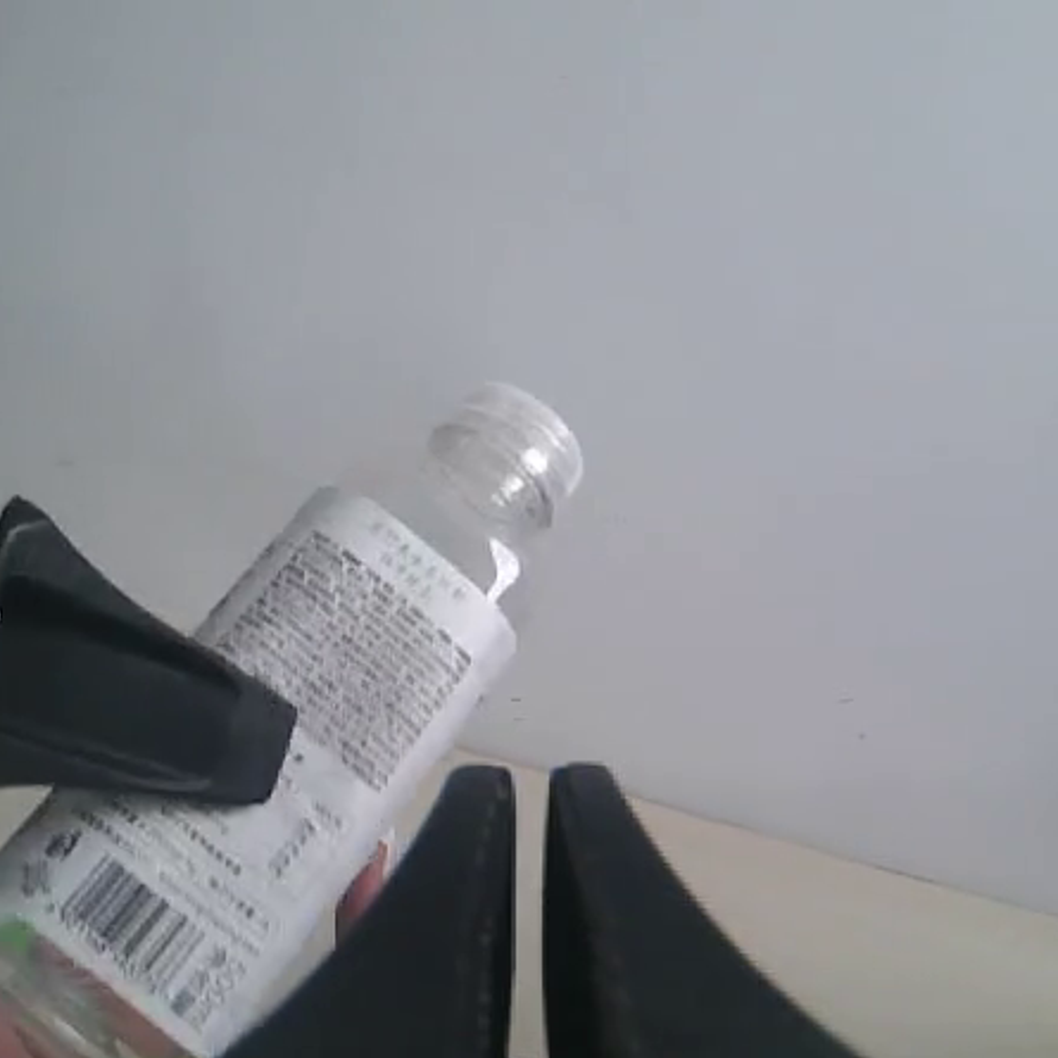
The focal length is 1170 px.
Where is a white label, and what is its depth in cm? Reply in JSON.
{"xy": [184, 904], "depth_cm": 23.7}
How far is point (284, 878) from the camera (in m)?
0.245
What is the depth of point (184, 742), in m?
0.237
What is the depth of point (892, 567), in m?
0.673
